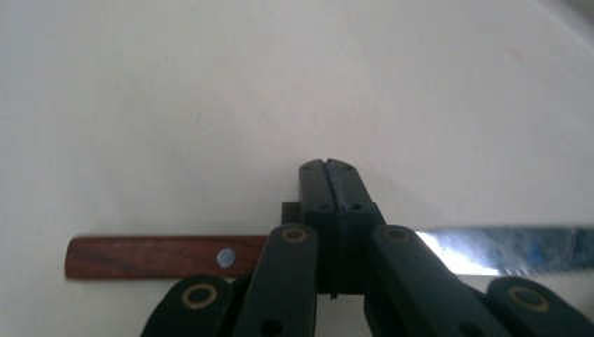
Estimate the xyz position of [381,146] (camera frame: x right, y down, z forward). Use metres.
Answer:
(0.033, -0.008, 0.116)

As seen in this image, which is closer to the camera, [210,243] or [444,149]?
[210,243]

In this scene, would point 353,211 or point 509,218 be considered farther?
point 509,218

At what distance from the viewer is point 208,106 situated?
129mm

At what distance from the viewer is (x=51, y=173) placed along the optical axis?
13.1 cm

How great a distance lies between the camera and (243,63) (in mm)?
131

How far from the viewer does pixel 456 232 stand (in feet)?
0.342

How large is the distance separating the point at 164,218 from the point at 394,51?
11.4cm

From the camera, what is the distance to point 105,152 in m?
0.130

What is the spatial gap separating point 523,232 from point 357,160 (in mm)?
59

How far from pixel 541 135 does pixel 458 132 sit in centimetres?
2.8

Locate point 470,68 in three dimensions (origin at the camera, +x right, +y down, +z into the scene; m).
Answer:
(0.068, -0.039, 0.118)

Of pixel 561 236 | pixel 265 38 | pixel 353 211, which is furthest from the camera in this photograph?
pixel 265 38

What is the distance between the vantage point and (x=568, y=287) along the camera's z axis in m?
0.081

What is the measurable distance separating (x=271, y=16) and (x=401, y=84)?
0.065 m

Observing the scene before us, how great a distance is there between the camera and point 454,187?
11.0 centimetres

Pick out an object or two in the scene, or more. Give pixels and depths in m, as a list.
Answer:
- knife (161, 257): 0.110 m

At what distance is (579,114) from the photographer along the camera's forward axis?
0.109 m
